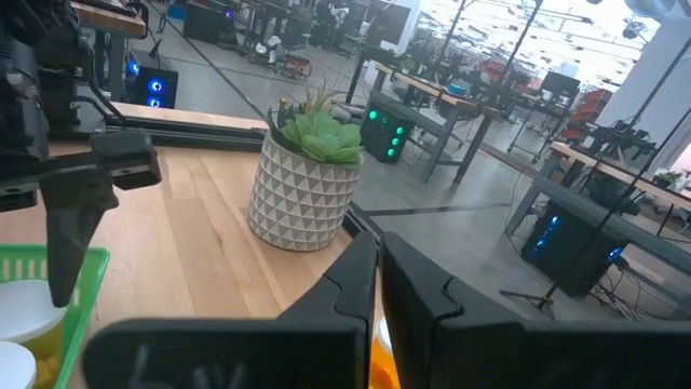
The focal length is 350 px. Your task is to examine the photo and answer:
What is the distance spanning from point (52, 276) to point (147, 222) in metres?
0.214

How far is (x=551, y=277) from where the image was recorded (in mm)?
2702

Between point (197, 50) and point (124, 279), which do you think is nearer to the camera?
point (124, 279)

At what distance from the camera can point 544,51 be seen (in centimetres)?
416.5

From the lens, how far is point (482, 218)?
3280 millimetres

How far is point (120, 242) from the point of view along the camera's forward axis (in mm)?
368

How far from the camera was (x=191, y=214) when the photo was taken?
17.76 inches

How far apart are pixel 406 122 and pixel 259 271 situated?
330.2 centimetres

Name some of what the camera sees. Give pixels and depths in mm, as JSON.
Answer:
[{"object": "white patterned pot", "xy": [303, 195], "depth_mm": 415}]

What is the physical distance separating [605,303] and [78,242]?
3.351 meters

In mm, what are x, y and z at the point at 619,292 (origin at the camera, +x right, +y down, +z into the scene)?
(2274, 816, 2867)

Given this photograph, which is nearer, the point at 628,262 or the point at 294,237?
the point at 294,237

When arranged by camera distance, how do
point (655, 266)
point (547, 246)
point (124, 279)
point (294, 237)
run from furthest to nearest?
1. point (655, 266)
2. point (547, 246)
3. point (294, 237)
4. point (124, 279)

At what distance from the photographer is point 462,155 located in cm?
417.3

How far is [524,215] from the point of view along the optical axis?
3214 millimetres

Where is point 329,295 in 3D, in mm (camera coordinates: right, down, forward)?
(-3, 19, 66)

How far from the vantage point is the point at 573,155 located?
2564 mm

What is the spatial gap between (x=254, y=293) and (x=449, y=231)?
8.683 ft
